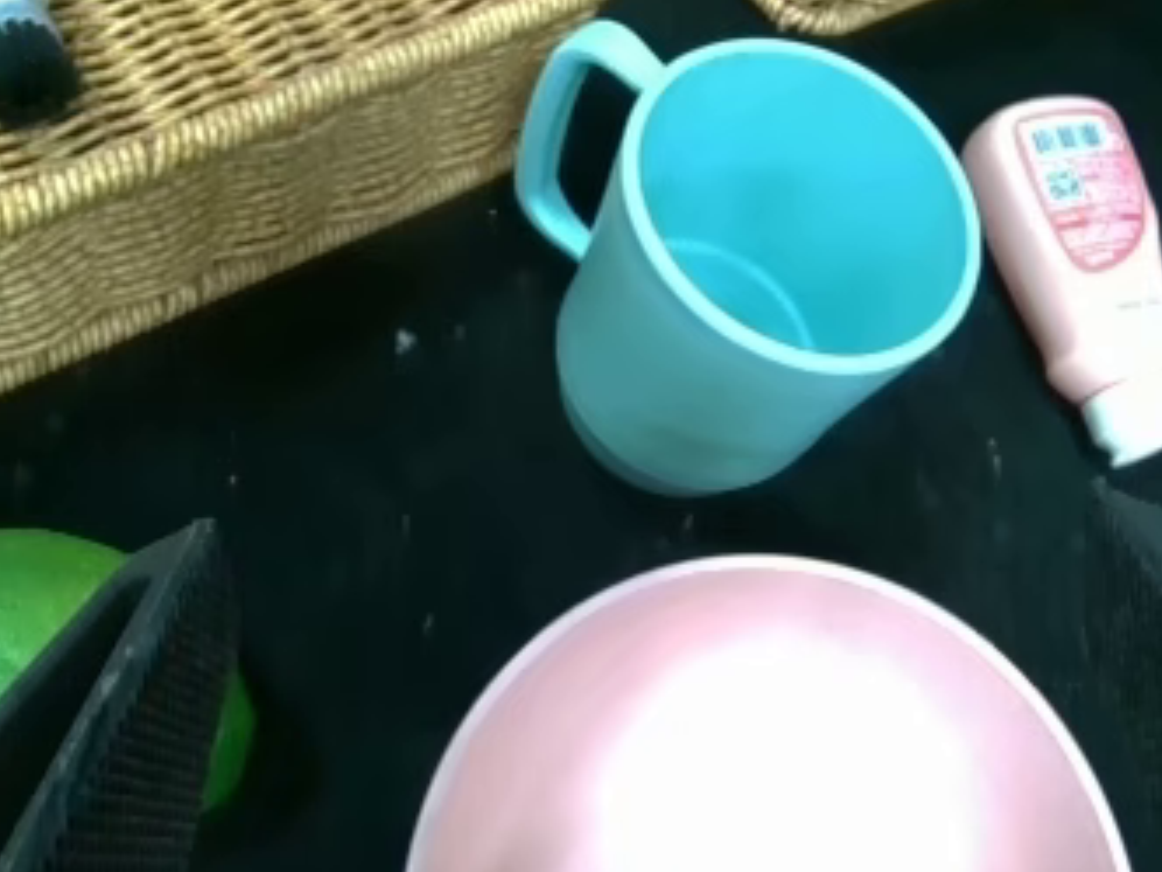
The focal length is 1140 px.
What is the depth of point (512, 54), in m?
0.276
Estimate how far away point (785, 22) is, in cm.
36.8
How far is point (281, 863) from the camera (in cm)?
26.3
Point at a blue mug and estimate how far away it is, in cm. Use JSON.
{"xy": [778, 250], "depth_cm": 29.8}
